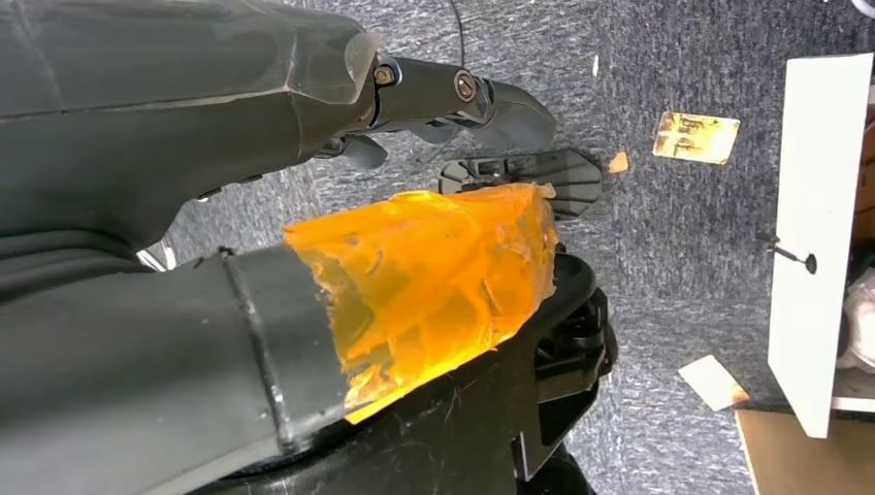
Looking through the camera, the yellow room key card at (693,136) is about 21.9 in away.
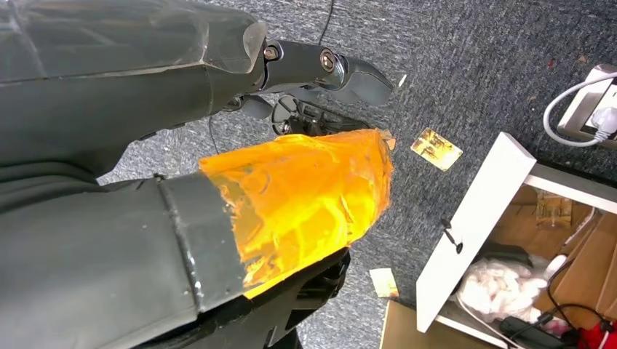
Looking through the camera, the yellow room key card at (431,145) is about 24.8 in away.
